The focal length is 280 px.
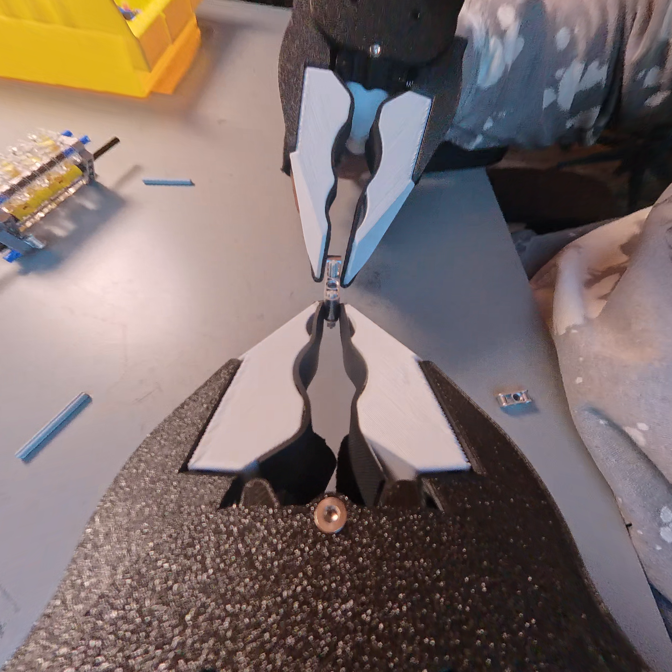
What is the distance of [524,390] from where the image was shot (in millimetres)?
188

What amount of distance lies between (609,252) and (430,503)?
29.9cm

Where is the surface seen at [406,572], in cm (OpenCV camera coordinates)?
(1.1, 3.8, 4.5)

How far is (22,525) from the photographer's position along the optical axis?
0.448 ft

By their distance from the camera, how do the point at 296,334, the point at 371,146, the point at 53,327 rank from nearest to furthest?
the point at 296,334 → the point at 371,146 → the point at 53,327

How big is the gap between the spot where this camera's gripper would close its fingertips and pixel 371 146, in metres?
0.093

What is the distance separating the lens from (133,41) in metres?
0.248

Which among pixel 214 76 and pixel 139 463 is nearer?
pixel 139 463

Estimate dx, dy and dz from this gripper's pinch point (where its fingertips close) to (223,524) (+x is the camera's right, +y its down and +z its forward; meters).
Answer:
(-0.020, 0.048, -0.102)

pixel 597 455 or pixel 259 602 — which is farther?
pixel 597 455

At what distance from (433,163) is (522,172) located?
0.176 m

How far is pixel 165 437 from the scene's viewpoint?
70 millimetres

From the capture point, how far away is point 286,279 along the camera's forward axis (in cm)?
21.7

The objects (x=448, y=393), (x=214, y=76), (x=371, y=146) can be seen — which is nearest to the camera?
(x=448, y=393)

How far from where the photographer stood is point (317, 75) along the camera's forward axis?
141 millimetres

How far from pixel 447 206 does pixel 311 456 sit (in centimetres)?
25.6

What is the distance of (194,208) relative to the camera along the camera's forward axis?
0.239m

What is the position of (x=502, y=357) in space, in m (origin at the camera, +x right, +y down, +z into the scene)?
(0.121, 0.016, 0.206)

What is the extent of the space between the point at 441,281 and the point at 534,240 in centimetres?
14.6

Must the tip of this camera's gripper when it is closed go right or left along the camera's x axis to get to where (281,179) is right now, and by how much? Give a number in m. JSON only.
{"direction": "left", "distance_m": 0.051}

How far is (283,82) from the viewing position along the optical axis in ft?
0.461

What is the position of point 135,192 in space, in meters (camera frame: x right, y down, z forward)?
(-0.170, -0.122, 0.239)

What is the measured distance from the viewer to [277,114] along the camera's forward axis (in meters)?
0.312

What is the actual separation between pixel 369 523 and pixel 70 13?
419 millimetres

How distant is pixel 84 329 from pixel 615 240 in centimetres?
42.0

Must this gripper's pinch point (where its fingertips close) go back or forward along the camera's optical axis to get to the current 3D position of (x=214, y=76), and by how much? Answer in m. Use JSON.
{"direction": "forward", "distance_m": 0.180}

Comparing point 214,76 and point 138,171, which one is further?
point 214,76
